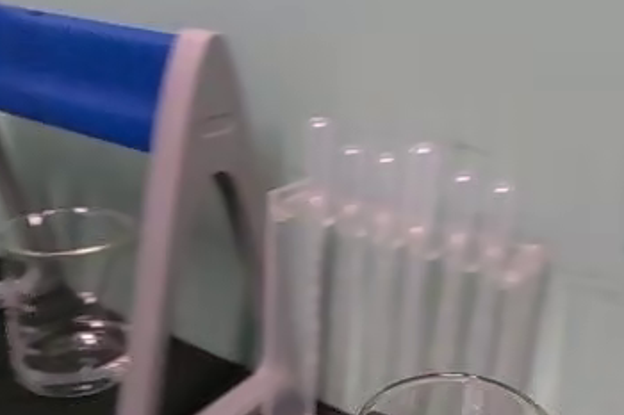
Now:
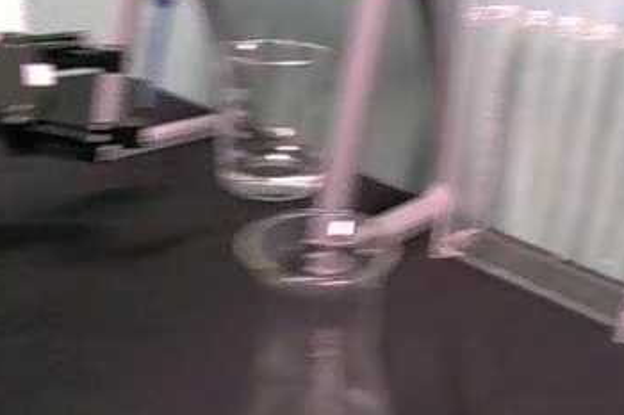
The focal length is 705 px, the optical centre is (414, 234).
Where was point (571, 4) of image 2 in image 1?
[383, 201]
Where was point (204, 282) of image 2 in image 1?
out of view
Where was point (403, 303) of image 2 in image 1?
out of view
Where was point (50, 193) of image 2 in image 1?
out of view
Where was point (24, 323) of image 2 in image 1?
out of view
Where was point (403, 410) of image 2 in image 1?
out of view
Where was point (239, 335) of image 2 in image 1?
out of view
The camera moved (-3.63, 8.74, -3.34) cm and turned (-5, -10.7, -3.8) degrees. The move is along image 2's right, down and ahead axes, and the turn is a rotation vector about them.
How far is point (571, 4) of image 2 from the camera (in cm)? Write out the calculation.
Same point in image 1: (383, 201)
Lens distortion: small
Corrected for the turn = (383, 201) rotated by (5, 10.7, 3.8) degrees = (520, 141)
Shift in y = 141 - 4 = 137 px
Pixels from centre = 141 - 234 = -93 px
Depth = (focal length × move down - pixels from centre × move ahead) / shift = (705 × 8.74 - (-93) × (-3.34)) / 137 = (6161.7 - 310.62) / 137 = 5851.08 / 137 = 42.7 cm
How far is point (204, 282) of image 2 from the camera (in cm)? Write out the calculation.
Same point in image 1: out of view, so can't triangulate
Depth by eye ≈ 46.5 cm
